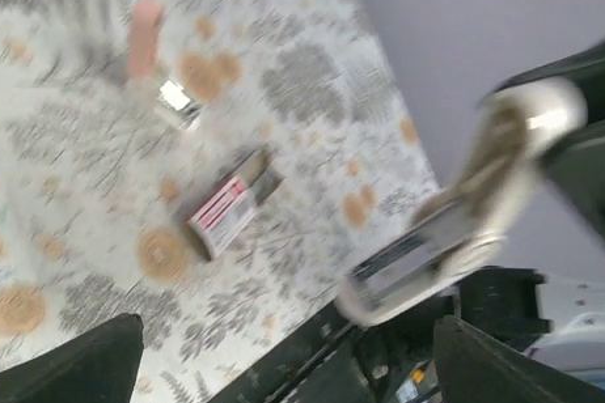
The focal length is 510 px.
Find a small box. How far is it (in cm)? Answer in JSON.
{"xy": [232, 206], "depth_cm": 40.2}
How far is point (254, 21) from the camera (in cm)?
51.4
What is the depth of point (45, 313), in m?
0.299
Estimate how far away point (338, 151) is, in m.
0.572
